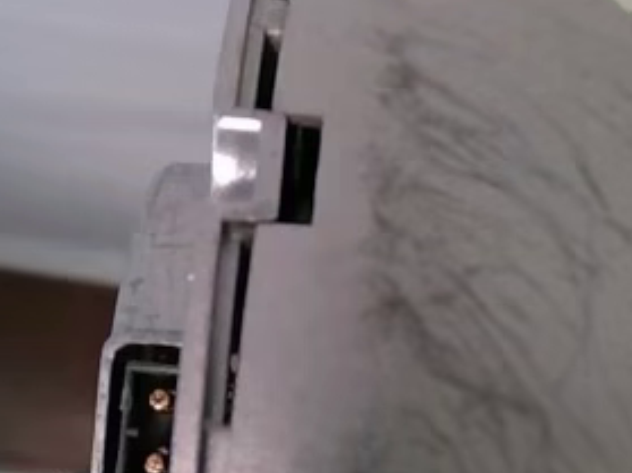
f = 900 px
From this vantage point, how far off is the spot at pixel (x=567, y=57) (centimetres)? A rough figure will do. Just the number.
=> 7
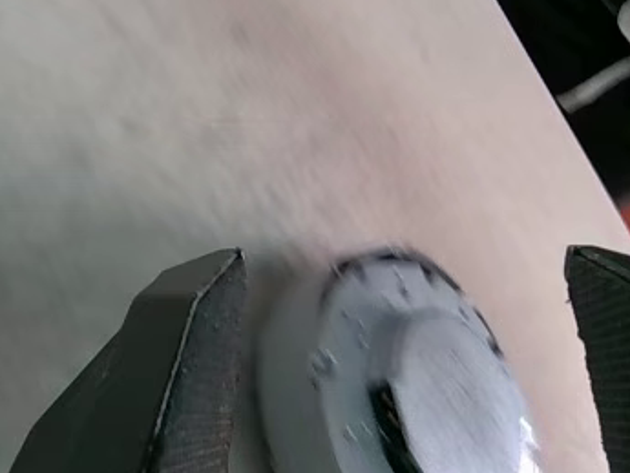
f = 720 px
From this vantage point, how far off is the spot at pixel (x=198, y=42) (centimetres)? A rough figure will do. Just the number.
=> 24
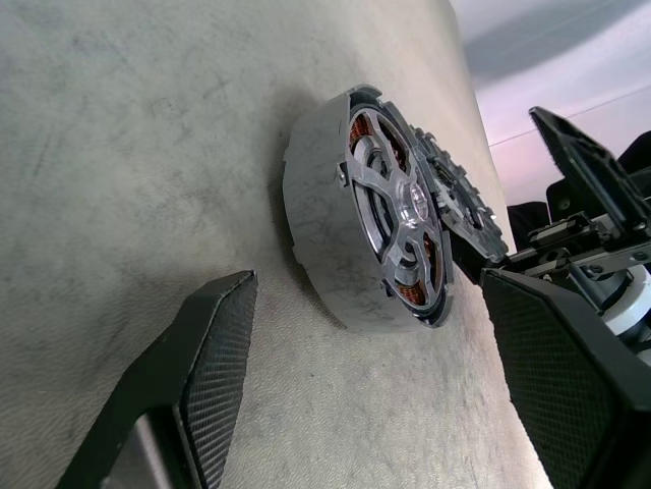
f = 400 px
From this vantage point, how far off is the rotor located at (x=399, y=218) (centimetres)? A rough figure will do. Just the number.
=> 13
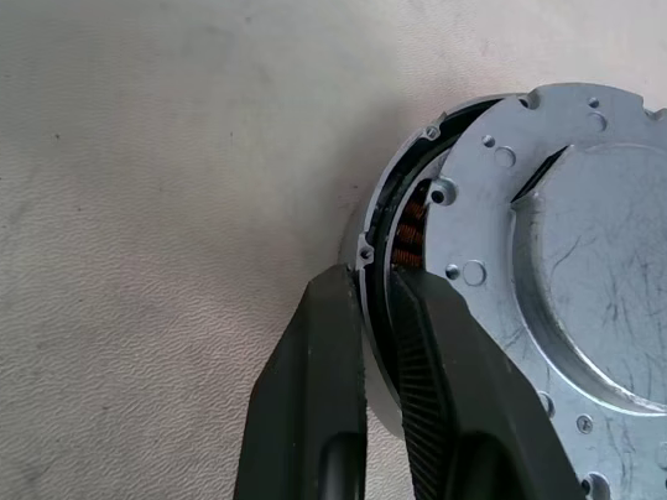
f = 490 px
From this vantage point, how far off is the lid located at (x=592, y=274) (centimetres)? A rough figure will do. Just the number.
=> 10
